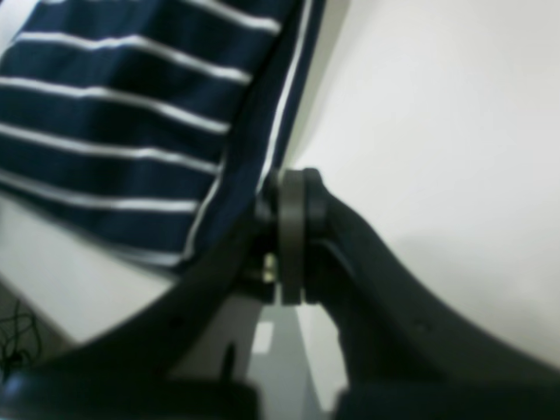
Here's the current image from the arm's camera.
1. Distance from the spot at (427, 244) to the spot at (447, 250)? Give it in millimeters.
Approx. 9 mm.
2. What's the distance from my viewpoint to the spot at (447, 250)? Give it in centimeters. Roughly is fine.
Approx. 14 cm.
